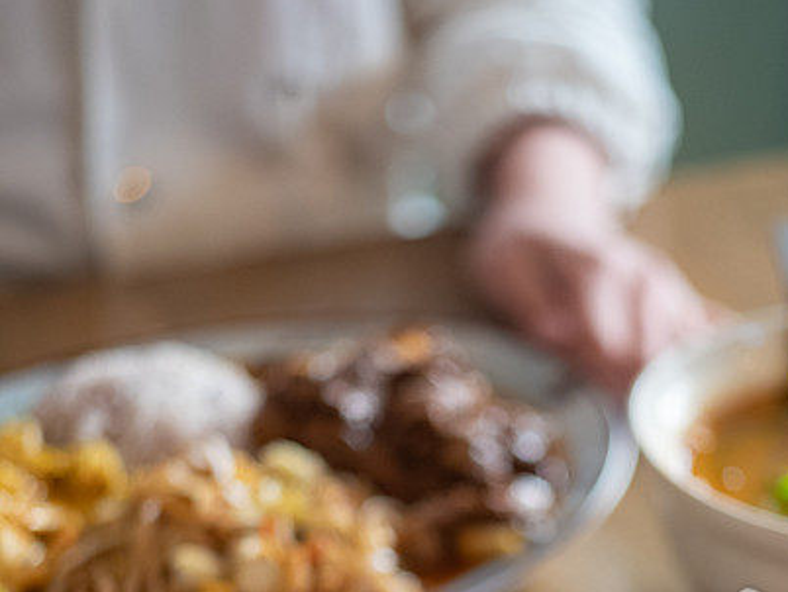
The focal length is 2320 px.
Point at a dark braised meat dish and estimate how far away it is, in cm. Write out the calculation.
Position in the image: (422, 442)
Edge pixels: (273, 363), (547, 520)
Span in pixels = √((547 − 273)² + (520 − 363)²) = 316 px
Physical span ≈ 11.9 cm
Depth = focal length × physical span ÷ span in pixels = 2320 × 11.9 ÷ 316 = 87.4 cm
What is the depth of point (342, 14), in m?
1.10
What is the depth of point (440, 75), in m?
1.10
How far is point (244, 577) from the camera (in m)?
0.77
